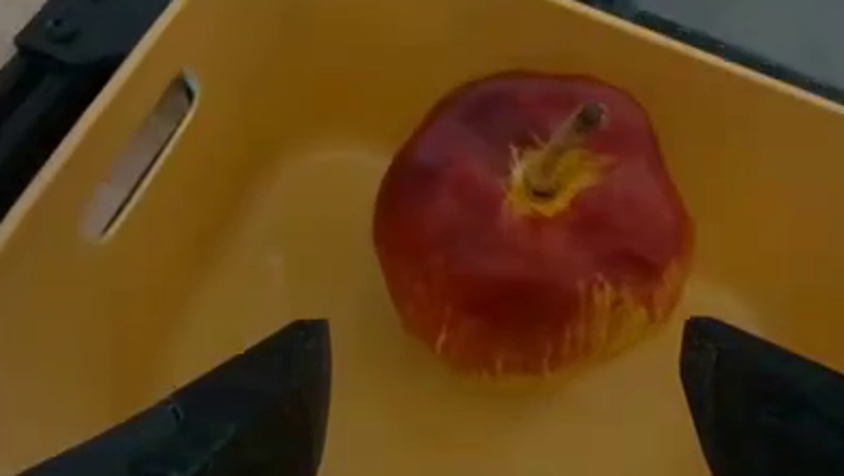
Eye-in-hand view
Which way must the red apple move to reach the yellow tray near (67, 292), left or right?
1. left
2. right
1
Is a finger opening of 4cm too small for the red apple?
1. No
2. Yes
2
